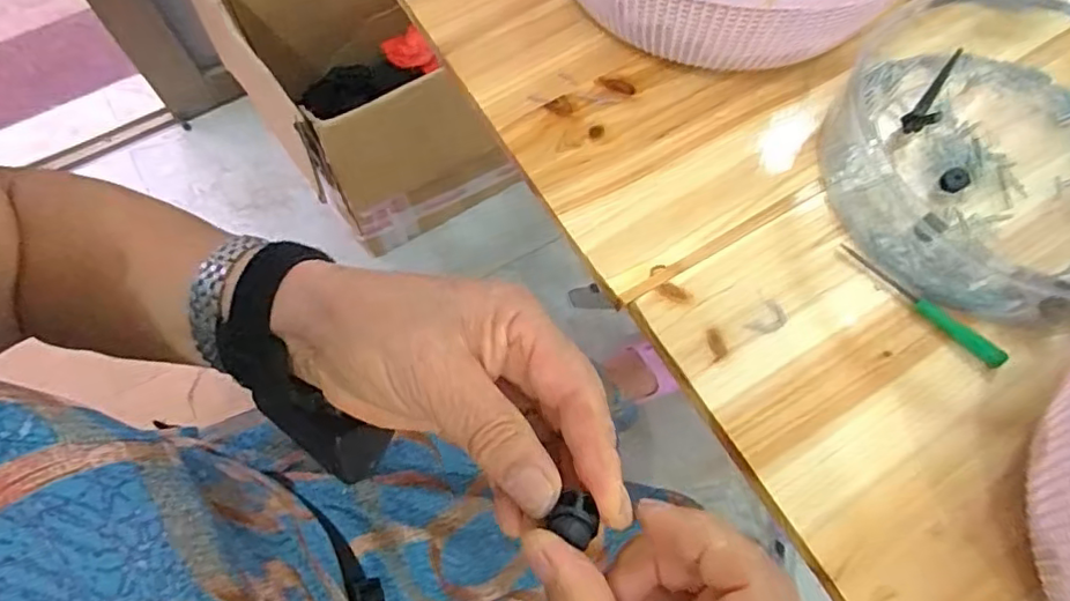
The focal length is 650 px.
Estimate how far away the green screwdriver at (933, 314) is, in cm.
35.3
